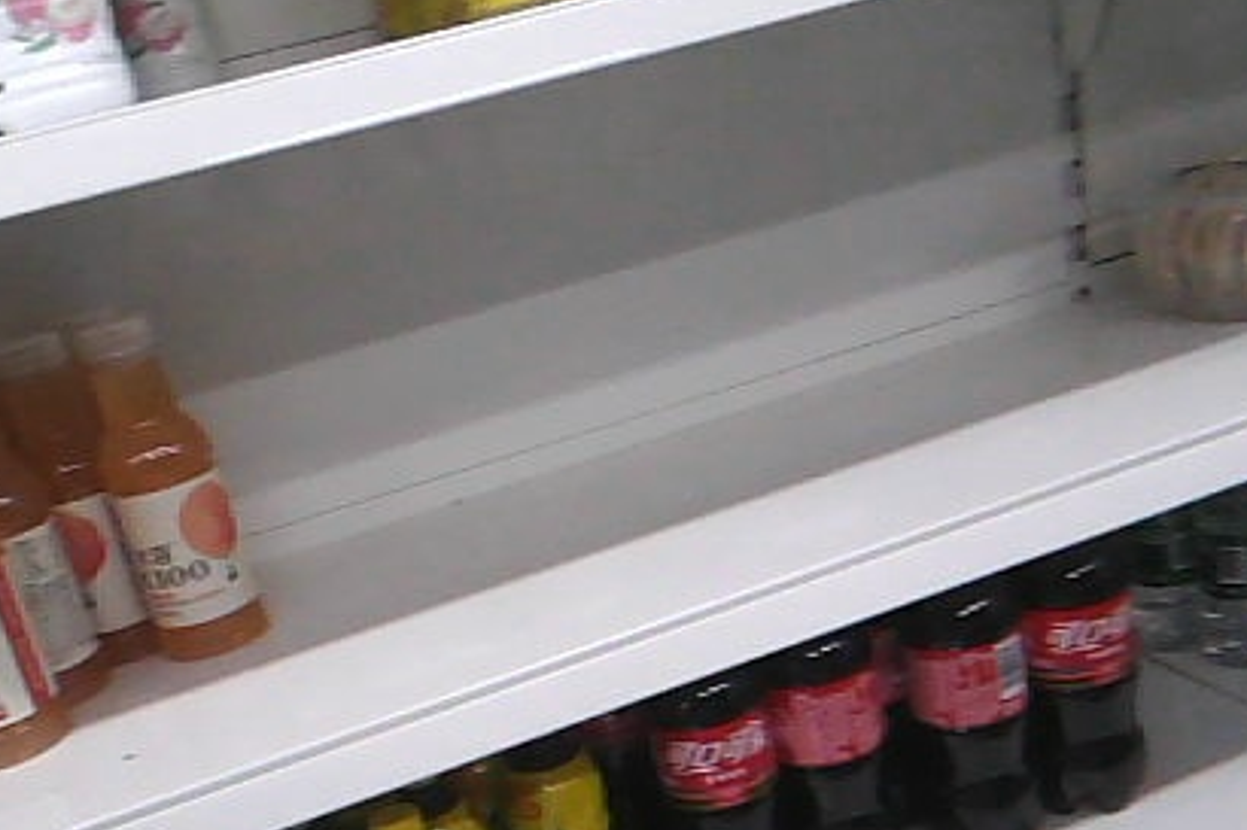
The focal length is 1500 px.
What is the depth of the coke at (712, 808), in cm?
94.9
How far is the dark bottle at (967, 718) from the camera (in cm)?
95.2
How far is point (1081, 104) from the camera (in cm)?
112.6
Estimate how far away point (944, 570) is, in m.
0.80
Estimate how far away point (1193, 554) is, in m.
1.19
